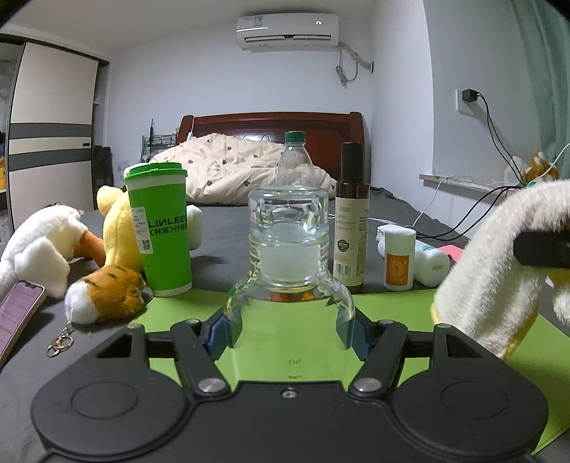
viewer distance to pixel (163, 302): 30.3 cm.
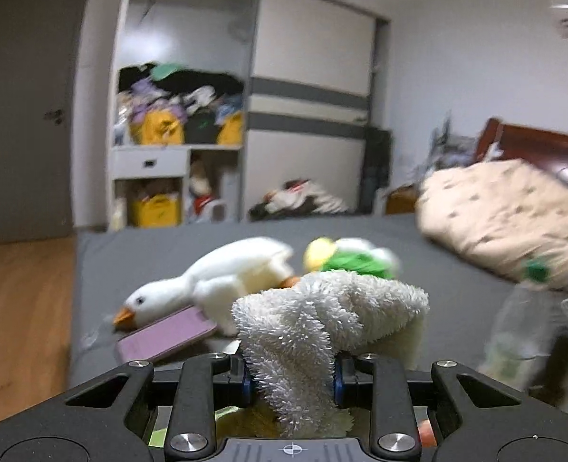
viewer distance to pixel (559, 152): 146.6 cm.
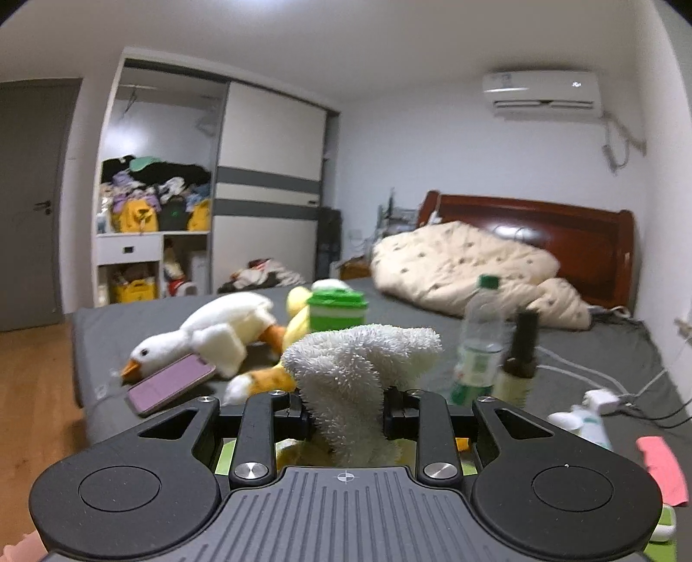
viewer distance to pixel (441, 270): 118.3 cm.
